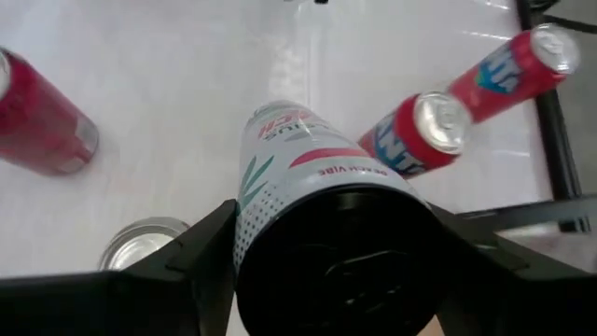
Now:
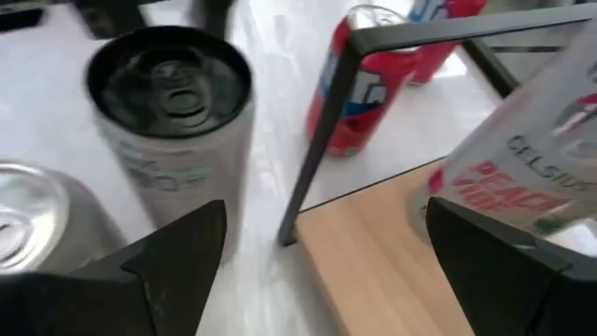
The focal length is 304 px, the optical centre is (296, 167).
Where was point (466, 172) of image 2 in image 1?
hidden
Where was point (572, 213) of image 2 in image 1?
hidden
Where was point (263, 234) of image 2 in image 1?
hidden
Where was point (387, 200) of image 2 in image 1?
hidden
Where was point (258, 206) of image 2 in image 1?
hidden
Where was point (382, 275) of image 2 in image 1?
hidden
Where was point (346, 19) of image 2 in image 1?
[414, 107]
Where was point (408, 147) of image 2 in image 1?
[435, 188]
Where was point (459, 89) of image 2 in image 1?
[506, 136]
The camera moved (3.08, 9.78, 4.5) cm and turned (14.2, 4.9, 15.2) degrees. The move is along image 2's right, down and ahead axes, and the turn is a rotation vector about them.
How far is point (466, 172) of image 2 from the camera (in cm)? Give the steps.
Same point in image 1: hidden, so can't triangulate
Depth by eye ≈ 16.7 cm
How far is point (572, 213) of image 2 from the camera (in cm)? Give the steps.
Same point in image 1: hidden, so can't triangulate
Depth by eye ≈ 18.8 cm
